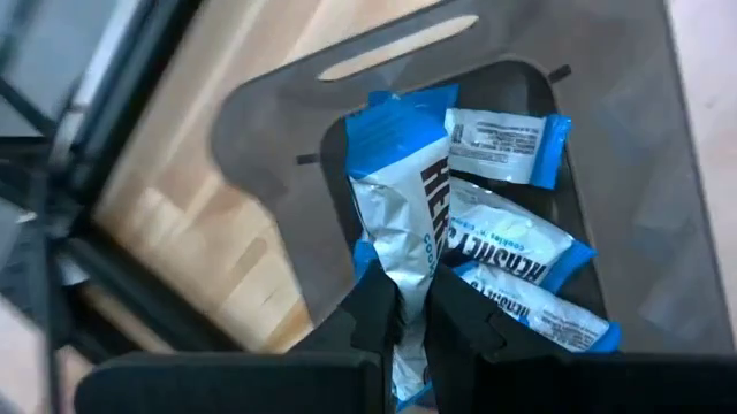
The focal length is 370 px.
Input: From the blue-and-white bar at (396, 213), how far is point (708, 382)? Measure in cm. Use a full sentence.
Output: A straight line from the blue-and-white bar at (396, 213) to point (708, 382) would be 5.7 centimetres long.
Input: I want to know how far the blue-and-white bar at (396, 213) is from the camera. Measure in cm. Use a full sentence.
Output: Relative to the camera, the blue-and-white bar at (396, 213) sits at a depth of 8.3 centimetres.
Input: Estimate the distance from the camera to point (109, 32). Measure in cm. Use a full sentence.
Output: Point (109, 32) is at a depth of 20.3 centimetres.
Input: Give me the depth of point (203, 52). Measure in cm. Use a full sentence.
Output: From the look of it, point (203, 52) is 20.5 centimetres from the camera.
